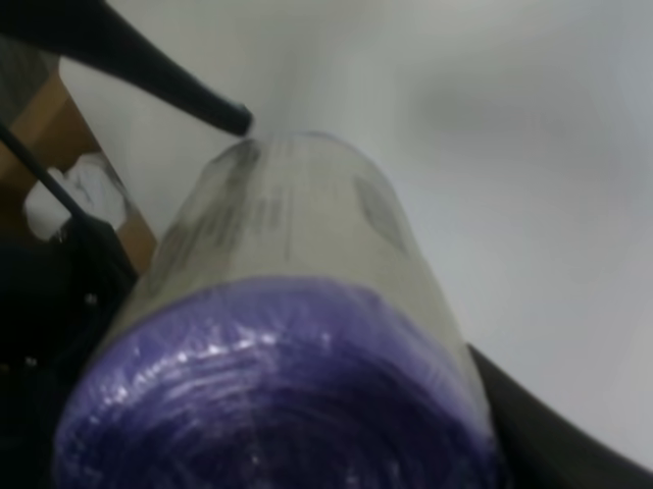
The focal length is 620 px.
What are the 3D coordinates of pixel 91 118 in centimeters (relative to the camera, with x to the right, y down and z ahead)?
(-16.3, -9.4, 42.7)

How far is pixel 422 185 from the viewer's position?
0.354m

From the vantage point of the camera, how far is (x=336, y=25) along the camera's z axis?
1.108 ft

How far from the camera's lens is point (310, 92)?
353mm

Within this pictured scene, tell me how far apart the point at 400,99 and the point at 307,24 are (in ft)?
0.213

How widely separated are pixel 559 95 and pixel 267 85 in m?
0.160

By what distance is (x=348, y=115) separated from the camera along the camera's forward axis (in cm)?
35.0

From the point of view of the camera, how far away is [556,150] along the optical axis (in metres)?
0.330

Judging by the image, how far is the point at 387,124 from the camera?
1.135ft

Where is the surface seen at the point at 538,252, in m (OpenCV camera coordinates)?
(0.113, -0.003, 0.346)

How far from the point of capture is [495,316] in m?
0.356

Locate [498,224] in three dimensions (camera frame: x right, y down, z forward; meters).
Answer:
(0.093, -0.018, 0.351)

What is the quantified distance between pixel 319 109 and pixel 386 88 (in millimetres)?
40

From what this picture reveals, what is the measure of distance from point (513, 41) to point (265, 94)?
140mm

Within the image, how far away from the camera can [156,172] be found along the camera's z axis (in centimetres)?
41.7

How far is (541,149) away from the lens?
0.332m

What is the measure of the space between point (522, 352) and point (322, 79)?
18.8 centimetres

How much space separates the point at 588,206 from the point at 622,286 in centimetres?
4.6
